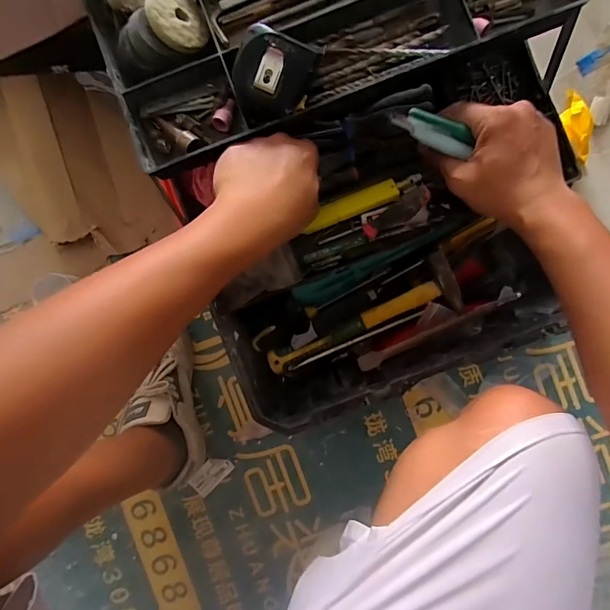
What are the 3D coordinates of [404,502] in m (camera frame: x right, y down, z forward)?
(0.086, 0.171, 0.342)

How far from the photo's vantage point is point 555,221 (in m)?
0.333

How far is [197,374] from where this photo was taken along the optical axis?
647mm

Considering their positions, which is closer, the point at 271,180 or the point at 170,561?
the point at 271,180

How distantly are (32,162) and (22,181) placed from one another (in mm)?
34

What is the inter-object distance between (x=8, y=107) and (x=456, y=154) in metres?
0.649

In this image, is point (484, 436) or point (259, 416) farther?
point (259, 416)

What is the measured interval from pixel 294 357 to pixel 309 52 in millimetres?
361

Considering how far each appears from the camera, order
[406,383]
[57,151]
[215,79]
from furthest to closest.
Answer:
[57,151], [406,383], [215,79]

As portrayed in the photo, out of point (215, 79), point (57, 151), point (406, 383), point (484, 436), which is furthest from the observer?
point (57, 151)

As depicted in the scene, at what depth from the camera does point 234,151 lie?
0.357m

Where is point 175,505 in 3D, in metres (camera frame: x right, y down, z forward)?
(-0.210, 0.326, 0.644)

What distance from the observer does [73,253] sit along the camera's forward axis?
639 millimetres

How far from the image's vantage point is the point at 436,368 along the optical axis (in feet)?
1.662

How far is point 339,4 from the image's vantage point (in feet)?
1.223

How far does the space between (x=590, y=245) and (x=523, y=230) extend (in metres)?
0.051

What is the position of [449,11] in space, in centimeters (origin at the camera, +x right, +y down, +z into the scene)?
(13.4, -27.2, 36.7)

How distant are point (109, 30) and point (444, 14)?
315 millimetres

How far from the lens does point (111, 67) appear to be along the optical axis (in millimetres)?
360

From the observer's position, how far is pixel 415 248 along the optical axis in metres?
0.544

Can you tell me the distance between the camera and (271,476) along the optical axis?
2.109 feet

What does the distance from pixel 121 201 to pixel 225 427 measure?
40.0 cm

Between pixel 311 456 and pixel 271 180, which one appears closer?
pixel 271 180
